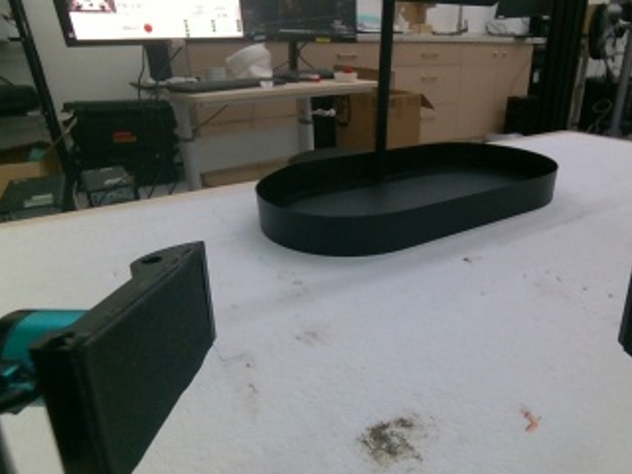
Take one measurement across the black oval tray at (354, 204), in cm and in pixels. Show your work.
Physical size ≈ 25.4 cm
Edge pixels: (259, 218), (553, 179)
Size in the image = √((553 - 259)² + (218 - 179)²) = 297 px
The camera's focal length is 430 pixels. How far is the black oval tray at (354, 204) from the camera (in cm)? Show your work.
Depth = focal length × physical size / size in the image = 430 × 25.4 / 297 = 36.8 cm
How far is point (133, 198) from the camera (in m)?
1.504
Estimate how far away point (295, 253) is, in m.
0.300
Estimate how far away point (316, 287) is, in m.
0.260
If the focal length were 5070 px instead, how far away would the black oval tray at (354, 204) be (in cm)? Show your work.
Depth = focal length × physical size / size in the image = 5070 × 25.4 / 297 = 433.6 cm
